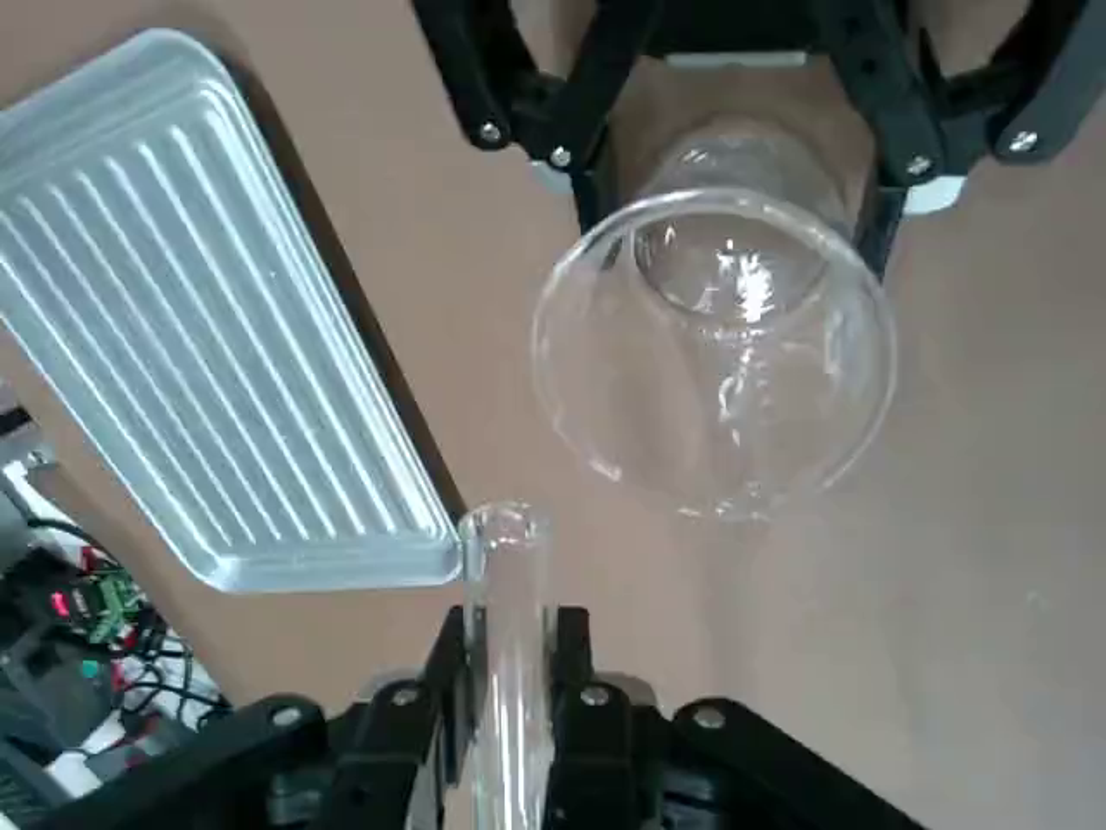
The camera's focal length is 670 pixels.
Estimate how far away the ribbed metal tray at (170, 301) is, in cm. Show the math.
Actual size ≈ 26.1 cm
Edges: (59, 82), (310, 589)
Size in pixels = sqrt((310 - 59)^2 + (589 - 82)^2) = 566 px
Distance from the camera = focal length * actual size / size in pixels = 670 * 26.1 / 566 = 30.9 cm
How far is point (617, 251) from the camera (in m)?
0.203
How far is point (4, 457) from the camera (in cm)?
37.8
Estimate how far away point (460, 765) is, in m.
0.122
